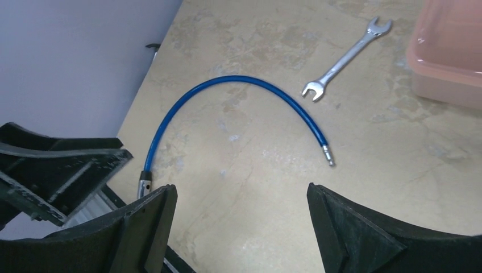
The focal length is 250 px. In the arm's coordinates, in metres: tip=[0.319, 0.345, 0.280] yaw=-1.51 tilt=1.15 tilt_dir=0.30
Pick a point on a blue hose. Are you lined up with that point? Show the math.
Blue hose: pixel (226, 79)
Going straight down, the gripper lands at: (324, 199)
Offset right in the image ≈ -0.170 m
Offset up in the image ≈ 0.237 m
Image right, in the arm's axes = (cos(yaw), sin(yaw)) = (cos(-1.51), sin(-1.51)) = (0.061, -0.998)
Image up, in the arm's axes = (-sin(yaw), cos(yaw)) = (0.998, 0.061)
Move = offset right × image right + offset up × image up = -0.170 × (0.061, -0.998) + 0.237 × (0.998, 0.061) = (0.226, 0.184) m
New position = tip + move = (0.319, 0.345) + (0.226, 0.184) = (0.545, 0.529) m
Distance to move = √(0.226² + 0.184²) = 0.291 m
Lined up (within 0.02 m)? 0.291 ≥ 0.02, so no
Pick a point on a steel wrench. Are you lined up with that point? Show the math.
Steel wrench: pixel (375, 31)
Going straight down, the gripper lands at: (324, 199)
Offset right in the image ≈ 0.103 m
Offset up in the image ≈ 0.253 m
Image right, in the arm's axes = (cos(yaw), sin(yaw)) = (cos(-1.51), sin(-1.51)) = (0.061, -0.998)
Image up, in the arm's axes = (-sin(yaw), cos(yaw)) = (0.998, 0.061)
Move = offset right × image right + offset up × image up = 0.103 × (0.061, -0.998) + 0.253 × (0.998, 0.061) = (0.259, -0.087) m
New position = tip + move = (0.319, 0.345) + (0.259, -0.087) = (0.578, 0.258) m
Distance to move = √(0.259² + (-0.087)²) = 0.273 m
Lined up (within 0.02 m)? 0.273 ≥ 0.02, so no
